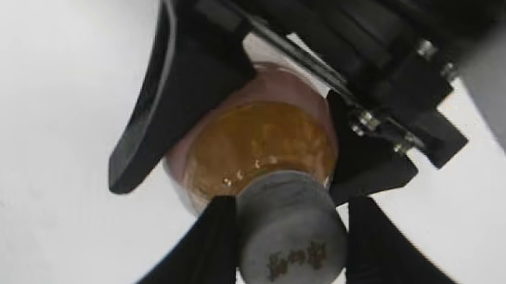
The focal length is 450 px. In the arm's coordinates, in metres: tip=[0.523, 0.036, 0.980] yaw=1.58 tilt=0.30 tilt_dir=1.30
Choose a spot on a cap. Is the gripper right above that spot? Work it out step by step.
Cap: pixel (291, 238)
Where the gripper would land: (294, 232)
Gap right in the picture ~ -0.005 m
Gap up in the picture ~ 0.010 m
Picture right, in the arm's axes = (cos(yaw), sin(yaw)) = (cos(1.58), sin(1.58)) = (-0.009, 1.000)
Picture up, in the arm's axes = (-sin(yaw), cos(yaw)) = (-1.000, -0.009)
Move = gap right * picture right + gap up * picture up = -0.005 * (-0.009, 1.000) + 0.010 * (-1.000, -0.009) = (-0.010, -0.005) m
New position = tip + move = (0.523, 0.036) + (-0.010, -0.005) = (0.513, 0.031) m
Length of the move = sqrt((-0.010)**2 + (-0.005)**2) = 0.011 m
Lined up (within 0.02 m)? 0.011 < 0.02, so yes
